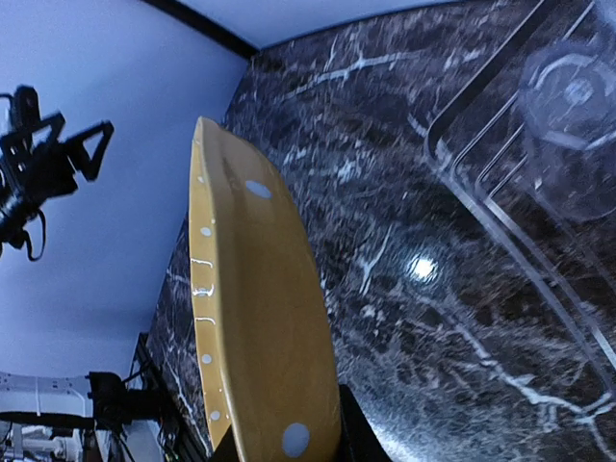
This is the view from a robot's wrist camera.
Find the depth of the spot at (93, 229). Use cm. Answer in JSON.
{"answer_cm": 59.1}

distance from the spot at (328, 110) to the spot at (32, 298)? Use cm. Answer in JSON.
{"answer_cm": 68.0}

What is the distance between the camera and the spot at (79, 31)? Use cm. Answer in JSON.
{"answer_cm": 46.6}

